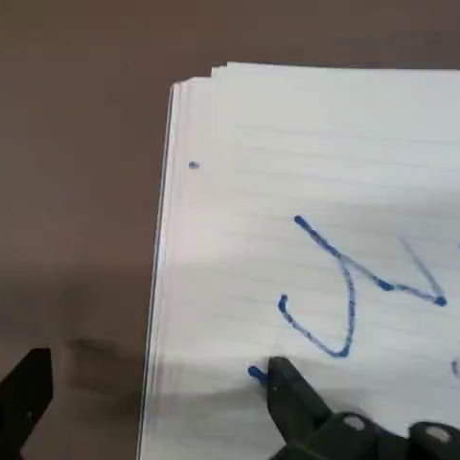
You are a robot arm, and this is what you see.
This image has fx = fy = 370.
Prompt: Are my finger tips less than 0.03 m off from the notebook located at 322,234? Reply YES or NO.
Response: NO.

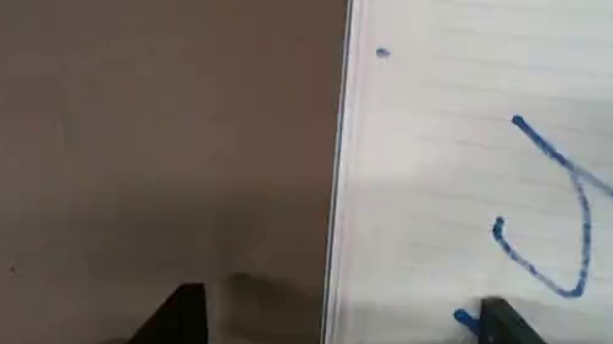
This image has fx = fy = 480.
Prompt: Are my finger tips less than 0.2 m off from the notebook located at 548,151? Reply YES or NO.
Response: YES.

